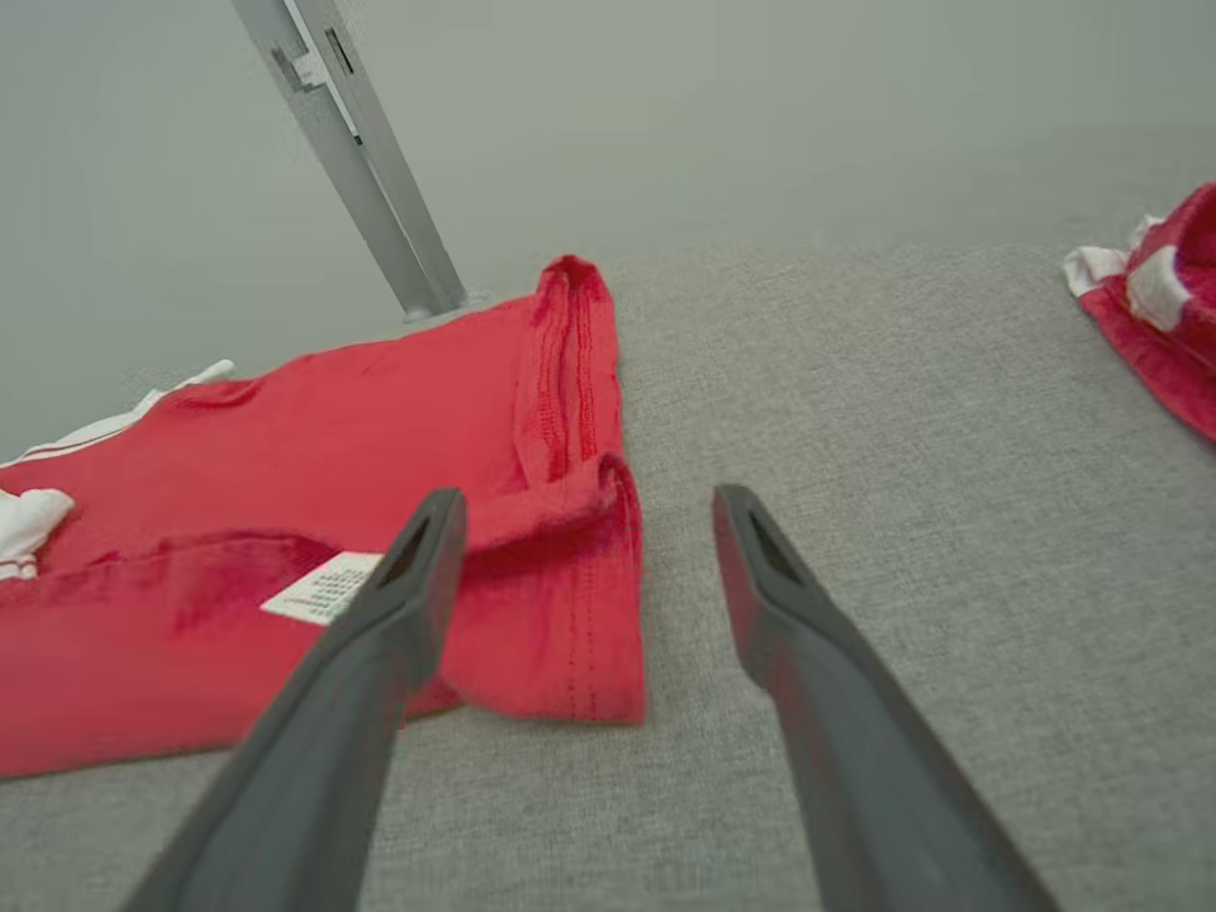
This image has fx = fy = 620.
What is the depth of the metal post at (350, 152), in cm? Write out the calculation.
Physical span: about 8.0 cm
Edges: (321, 167), (393, 131)
Apparent span = sqrt((393 - 321)^2 + (167 - 131)^2) = 80 px
Distance from the camera = focal length * physical span / apparent span = 620 * 8.0 / 80 = 62.0 cm
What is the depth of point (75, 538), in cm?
29.5
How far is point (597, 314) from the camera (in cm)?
29.9
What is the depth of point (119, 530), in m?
0.29
